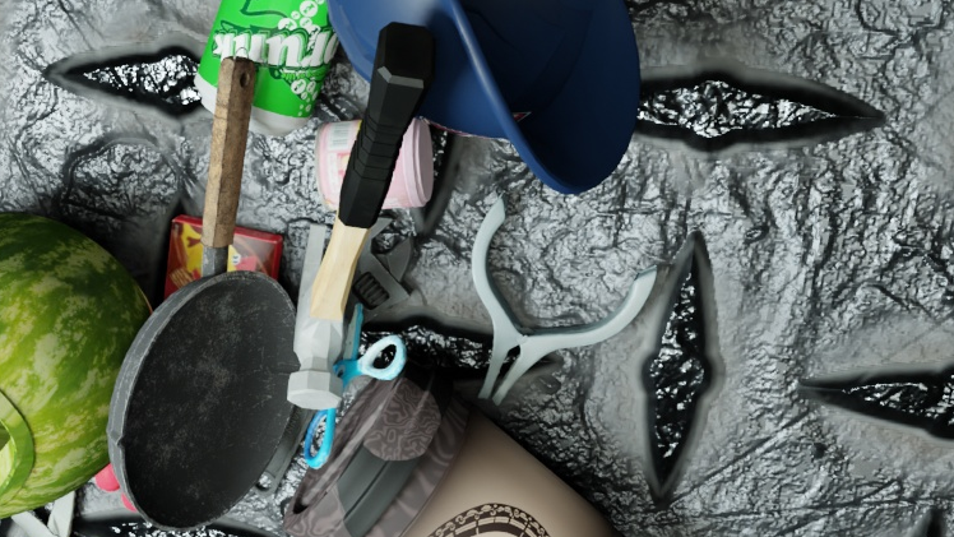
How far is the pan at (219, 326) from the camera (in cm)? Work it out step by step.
Edges: (256, 66), (118, 485)
Physical size across the line of sight ≈ 31.8 cm
Size in pixels = √((256 - 118)² + (485 - 66)²) = 441 px
Focal length ≈ 1170 px
Depth = focal length × physical size / size in pixels = 1170 × 31.8 / 441 = 84.4 cm
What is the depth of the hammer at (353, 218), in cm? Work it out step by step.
Edges: (412, 24), (304, 408)
Physical size across the line of sight ≈ 25.9 cm
Size in pixels = √((412 - 304)² + (408 - 24)²) = 399 px
Depth = focal length × physical size / size in pixels = 1170 × 25.9 / 399 = 75.9 cm
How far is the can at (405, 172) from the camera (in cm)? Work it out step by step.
Edges: (316, 165), (433, 165)
Physical size across the line of sight ≈ 8.6 cm
Size in pixels = 433 - 316 = 117 px
Depth = focal length × physical size / size in pixels = 1170 × 8.6 / 117 = 86.0 cm
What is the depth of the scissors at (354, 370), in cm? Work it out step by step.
Edges: (364, 307), (304, 461)
Physical size across the line of sight ≈ 12.5 cm
Size in pixels = √((364 - 304)² + (461 - 307)²) = 165 px
Depth = focal length × physical size / size in pixels = 1170 × 12.5 / 165 = 88.6 cm
